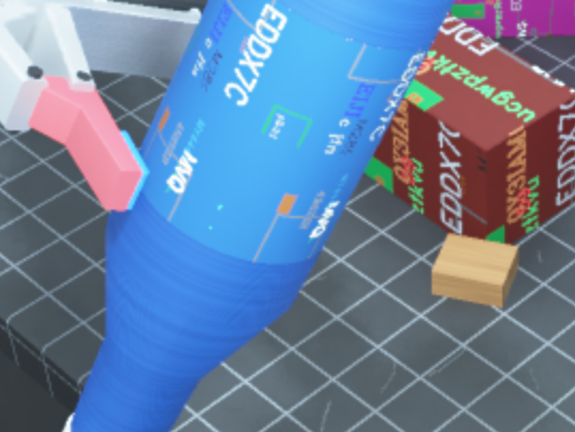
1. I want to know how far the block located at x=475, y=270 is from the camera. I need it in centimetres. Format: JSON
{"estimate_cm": 71.9}
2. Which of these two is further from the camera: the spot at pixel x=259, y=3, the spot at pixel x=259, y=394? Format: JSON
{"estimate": "spot at pixel x=259, y=394"}
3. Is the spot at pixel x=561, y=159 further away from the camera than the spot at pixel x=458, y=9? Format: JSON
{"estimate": false}
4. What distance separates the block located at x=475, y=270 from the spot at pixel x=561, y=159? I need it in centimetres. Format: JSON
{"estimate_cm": 6.5}
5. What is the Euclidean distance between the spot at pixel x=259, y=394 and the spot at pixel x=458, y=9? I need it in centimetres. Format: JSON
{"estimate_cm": 25.2}
